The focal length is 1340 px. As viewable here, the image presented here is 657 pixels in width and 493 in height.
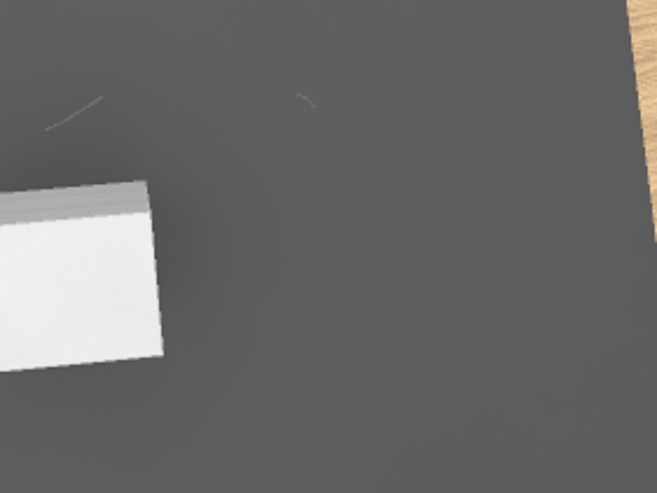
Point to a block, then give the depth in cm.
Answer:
(71,276), 25.6 cm

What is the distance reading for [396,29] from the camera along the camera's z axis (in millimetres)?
289

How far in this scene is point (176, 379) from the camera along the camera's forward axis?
0.981ft

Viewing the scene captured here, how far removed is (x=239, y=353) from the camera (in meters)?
0.300

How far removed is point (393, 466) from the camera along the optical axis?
313 mm
